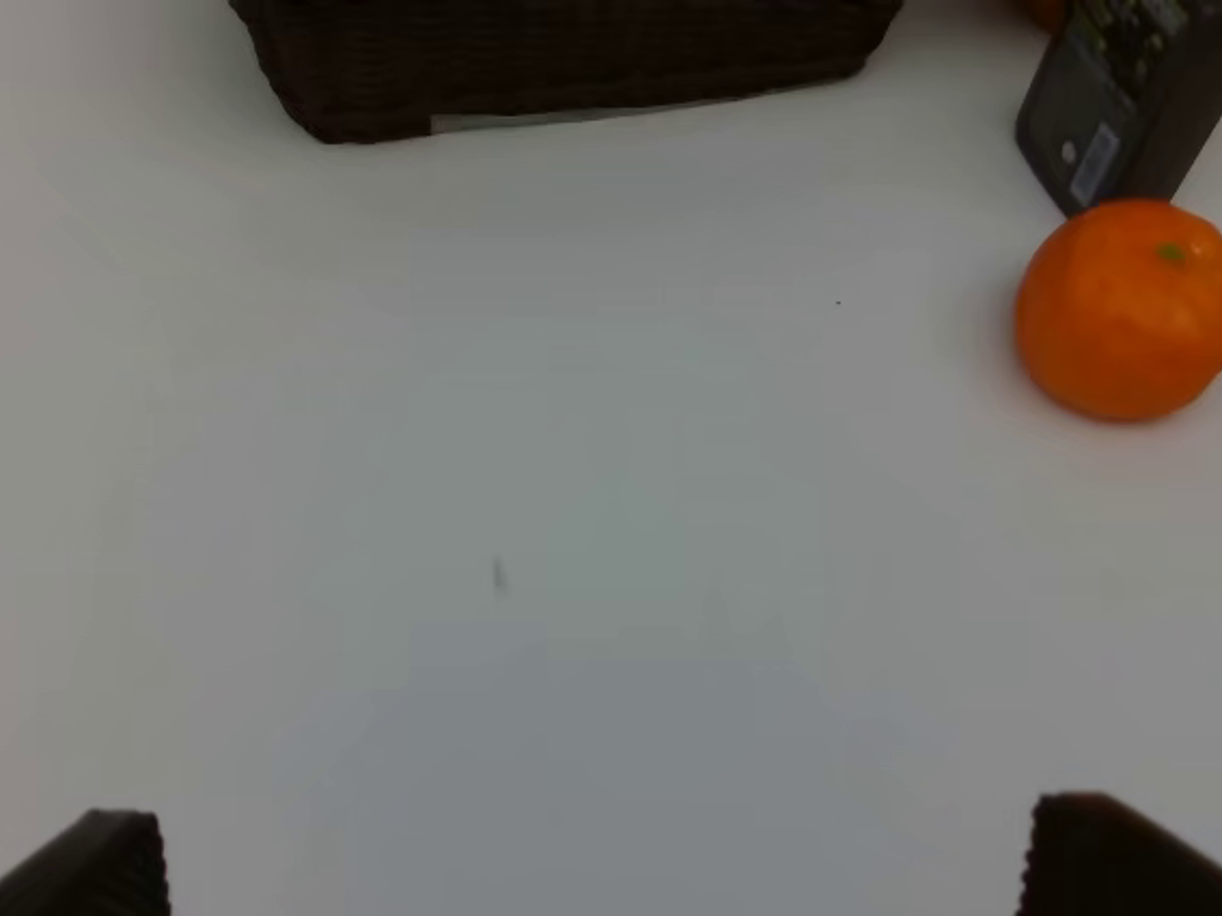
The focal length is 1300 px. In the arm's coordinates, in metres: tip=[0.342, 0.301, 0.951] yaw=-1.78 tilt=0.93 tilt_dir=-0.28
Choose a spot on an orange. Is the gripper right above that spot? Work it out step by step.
Orange: pixel (1128, 311)
Where the gripper would land: below the image
Offset right in the image: about 0.203 m
Offset up in the image: about 0.236 m
Image right, in the arm's axes = (cos(yaw), sin(yaw)) = (cos(-1.78), sin(-1.78)) = (-0.208, -0.978)
Image up, in the arm's axes = (-sin(yaw), cos(yaw)) = (0.978, -0.208)
Move = offset right * image right + offset up * image up = 0.203 * (-0.208, -0.978) + 0.236 * (0.978, -0.208) = (0.189, -0.248) m
Goal = tip + move = (0.342, 0.301) + (0.189, -0.248) = (0.531, 0.053) m
Length of the move = sqrt(0.189^2 + (-0.248)^2) = 0.312 m
Lined up (within 0.02 m)? 0.312 >= 0.02, so no
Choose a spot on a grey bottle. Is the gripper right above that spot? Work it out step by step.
Grey bottle: pixel (1132, 95)
Where the gripper would land: below the image
Offset right in the image: about 0.213 m
Offset up in the image: about 0.314 m
Image right, in the arm's axes = (cos(yaw), sin(yaw)) = (cos(-1.78), sin(-1.78)) = (-0.208, -0.978)
Image up, in the arm's axes = (-sin(yaw), cos(yaw)) = (0.978, -0.208)
Move = offset right * image right + offset up * image up = 0.213 * (-0.208, -0.978) + 0.314 * (0.978, -0.208) = (0.263, -0.274) m
Goal = tip + move = (0.342, 0.301) + (0.263, -0.274) = (0.605, 0.027) m
Length of the move = sqrt(0.263^2 + (-0.274)^2) = 0.380 m
Lined up (within 0.02 m)? 0.380 >= 0.02, so no
